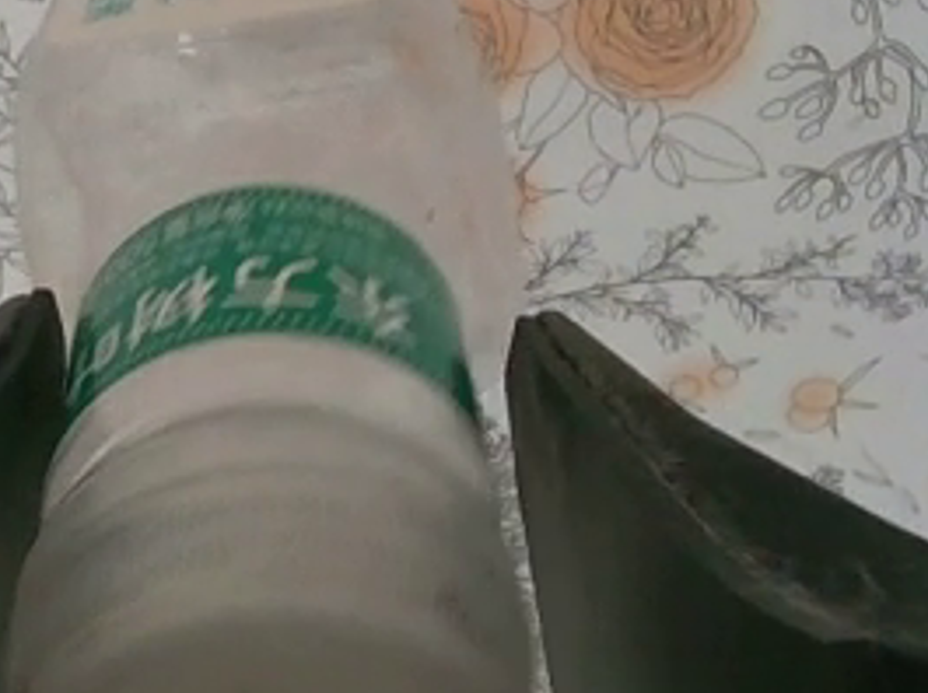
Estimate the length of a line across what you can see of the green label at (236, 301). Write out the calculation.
Actual span ≈ 3.5 cm
Edge pixels: (89, 300), (453, 303)
Span in the image = √((453 - 89)² + (303 - 300)²) = 364 px
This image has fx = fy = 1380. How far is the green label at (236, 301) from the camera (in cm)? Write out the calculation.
Depth = focal length · actual span / span in the image = 1380 · 3.5 / 364 = 13.3 cm
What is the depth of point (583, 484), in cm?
11.0
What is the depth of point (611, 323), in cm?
31.5
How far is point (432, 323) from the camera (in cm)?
12.8
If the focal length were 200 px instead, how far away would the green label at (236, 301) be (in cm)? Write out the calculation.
Depth = focal length · actual span / span in the image = 200 · 3.5 / 364 = 1.9 cm
